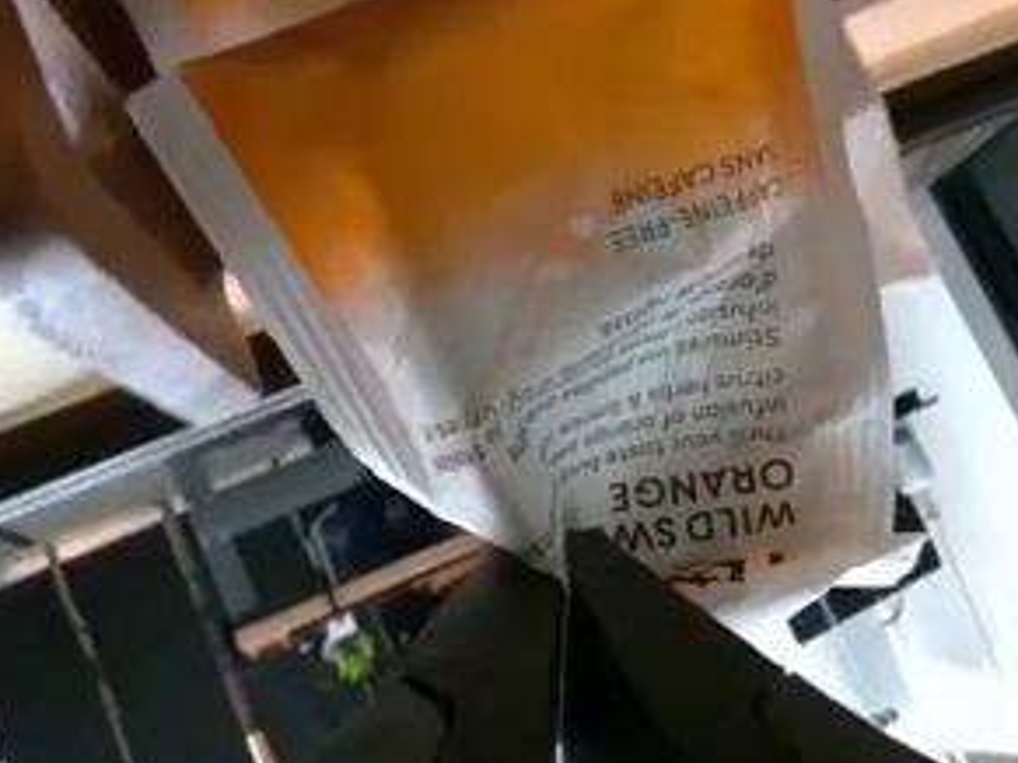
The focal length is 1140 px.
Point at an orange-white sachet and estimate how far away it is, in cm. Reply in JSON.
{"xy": [512, 169], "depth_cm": 10.0}
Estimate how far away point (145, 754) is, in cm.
361.9
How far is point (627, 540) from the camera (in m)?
0.104
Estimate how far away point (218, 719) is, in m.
3.585
